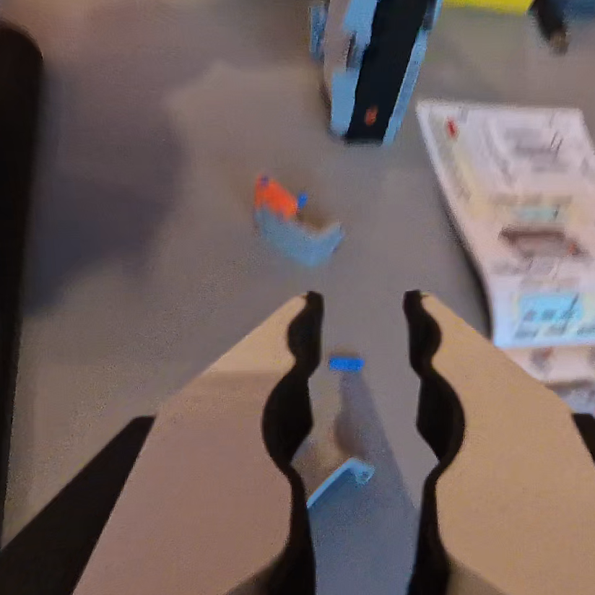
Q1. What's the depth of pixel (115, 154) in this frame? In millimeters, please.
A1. 326 mm

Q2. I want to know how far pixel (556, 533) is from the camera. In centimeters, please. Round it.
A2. 7 cm

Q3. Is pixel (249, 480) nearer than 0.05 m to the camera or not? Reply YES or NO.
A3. NO

